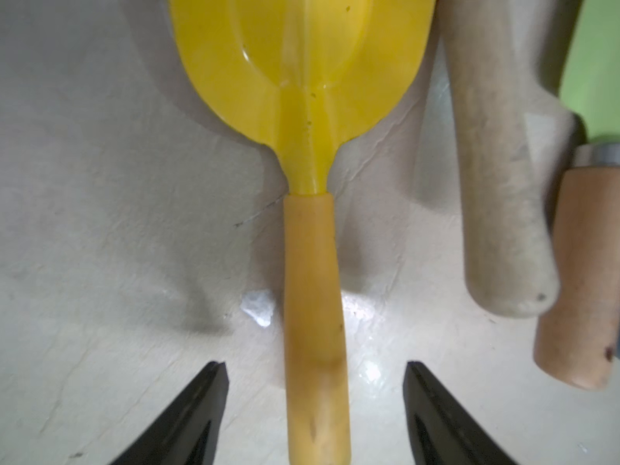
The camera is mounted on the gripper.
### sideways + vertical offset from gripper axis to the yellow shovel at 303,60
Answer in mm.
Left 4 millimeters, then up 94 millimeters.

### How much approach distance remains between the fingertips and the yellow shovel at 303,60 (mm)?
Approx. 27 millimeters.

